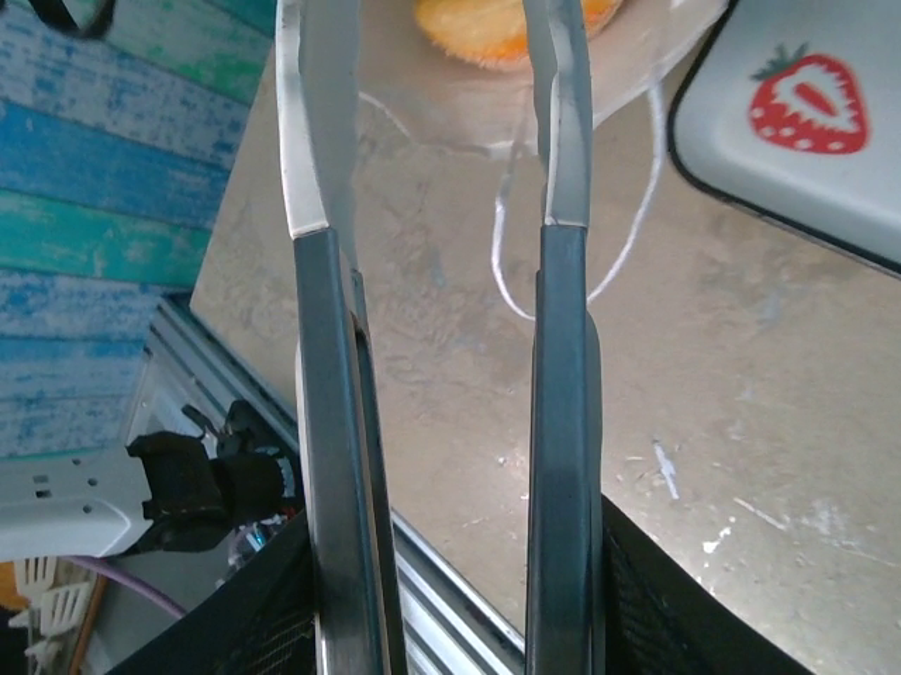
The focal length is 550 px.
Operator: Is it true or false that the red strawberry at pixel [805, 108] lies on the side of the orange bun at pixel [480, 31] opposite the right?
Robot: false
Operator: Which sideways nudge to the red strawberry at pixel [805, 108] is the risky one with the orange bun nearby, left or right from the camera's view?
Robot: left
